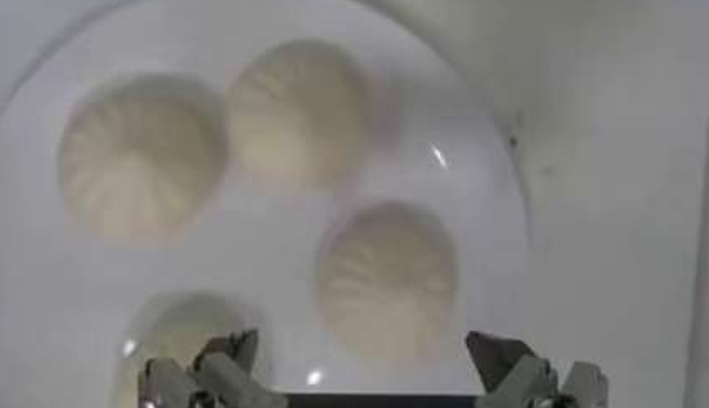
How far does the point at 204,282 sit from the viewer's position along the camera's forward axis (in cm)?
31.1

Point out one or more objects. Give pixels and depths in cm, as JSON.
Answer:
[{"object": "baozi", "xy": [383, 279], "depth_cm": 33.3}]

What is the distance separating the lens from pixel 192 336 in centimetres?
30.3

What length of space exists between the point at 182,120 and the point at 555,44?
0.24 metres

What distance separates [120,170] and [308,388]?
16.4 cm

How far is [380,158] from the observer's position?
334 millimetres

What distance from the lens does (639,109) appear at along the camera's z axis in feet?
1.24

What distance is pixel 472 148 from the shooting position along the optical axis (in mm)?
339

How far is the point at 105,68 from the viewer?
0.29 meters

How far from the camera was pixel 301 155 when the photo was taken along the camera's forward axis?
32.4cm

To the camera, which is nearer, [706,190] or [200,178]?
[200,178]

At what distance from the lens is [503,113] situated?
1.171 ft

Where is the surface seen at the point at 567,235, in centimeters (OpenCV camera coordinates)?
(13.8, 2.1, 36.2)

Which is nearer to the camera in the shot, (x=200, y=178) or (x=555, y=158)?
(x=200, y=178)

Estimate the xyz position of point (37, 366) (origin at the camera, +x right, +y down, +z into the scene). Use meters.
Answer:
(-0.170, 0.087, 0.287)

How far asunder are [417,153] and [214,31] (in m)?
0.14

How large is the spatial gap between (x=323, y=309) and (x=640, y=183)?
230 millimetres

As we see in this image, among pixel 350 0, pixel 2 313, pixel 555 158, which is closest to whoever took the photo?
pixel 2 313
